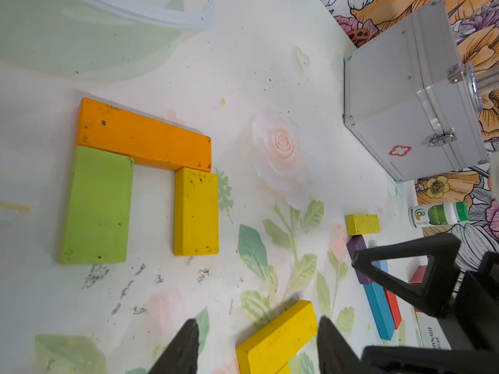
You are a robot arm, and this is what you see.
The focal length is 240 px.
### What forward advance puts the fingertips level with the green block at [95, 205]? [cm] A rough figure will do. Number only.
6

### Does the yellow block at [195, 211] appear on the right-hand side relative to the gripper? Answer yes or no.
No.

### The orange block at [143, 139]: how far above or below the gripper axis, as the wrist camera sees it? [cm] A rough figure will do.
up 5

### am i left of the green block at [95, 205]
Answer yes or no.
No.

